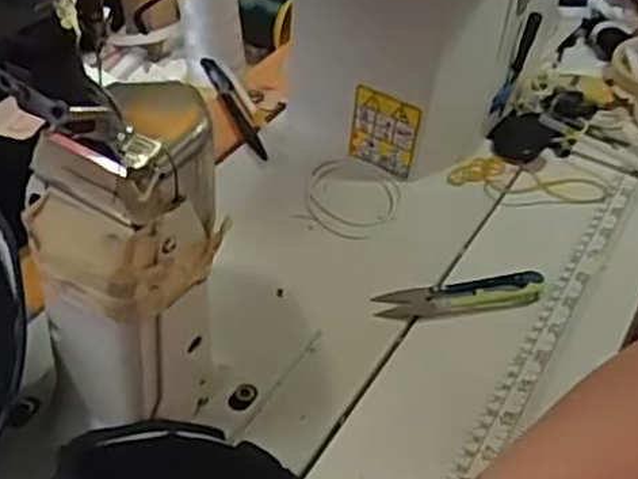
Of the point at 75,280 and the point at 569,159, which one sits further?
the point at 569,159

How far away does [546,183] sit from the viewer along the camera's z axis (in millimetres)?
585

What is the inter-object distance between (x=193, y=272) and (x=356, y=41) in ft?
1.061

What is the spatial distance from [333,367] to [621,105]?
350mm

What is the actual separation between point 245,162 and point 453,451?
0.253 metres

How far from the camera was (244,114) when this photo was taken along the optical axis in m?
0.623

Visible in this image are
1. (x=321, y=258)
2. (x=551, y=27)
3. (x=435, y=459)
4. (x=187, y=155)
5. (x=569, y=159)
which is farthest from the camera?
(x=551, y=27)

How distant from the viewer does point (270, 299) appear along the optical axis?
1.627 feet

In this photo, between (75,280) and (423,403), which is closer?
(75,280)

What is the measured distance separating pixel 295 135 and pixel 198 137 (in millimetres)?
287

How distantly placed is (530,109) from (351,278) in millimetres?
232

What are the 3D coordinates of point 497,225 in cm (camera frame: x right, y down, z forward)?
(12.2, -0.9, 55.9)

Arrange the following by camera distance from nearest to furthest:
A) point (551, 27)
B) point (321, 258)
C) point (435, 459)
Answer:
point (435, 459) < point (321, 258) < point (551, 27)

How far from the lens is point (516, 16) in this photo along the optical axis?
545 mm

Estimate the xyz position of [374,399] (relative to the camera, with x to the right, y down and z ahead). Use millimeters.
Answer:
(30, 87, 446)

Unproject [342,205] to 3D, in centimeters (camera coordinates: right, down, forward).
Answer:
(1.5, -2.3, 55.0)

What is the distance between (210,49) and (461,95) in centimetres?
20.9

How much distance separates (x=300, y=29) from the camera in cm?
60.7

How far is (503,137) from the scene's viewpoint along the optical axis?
0.617 meters

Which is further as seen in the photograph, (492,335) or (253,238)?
(253,238)

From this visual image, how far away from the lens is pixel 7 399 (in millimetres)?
347

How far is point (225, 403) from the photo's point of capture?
0.426 meters

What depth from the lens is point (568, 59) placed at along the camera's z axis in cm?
72.4
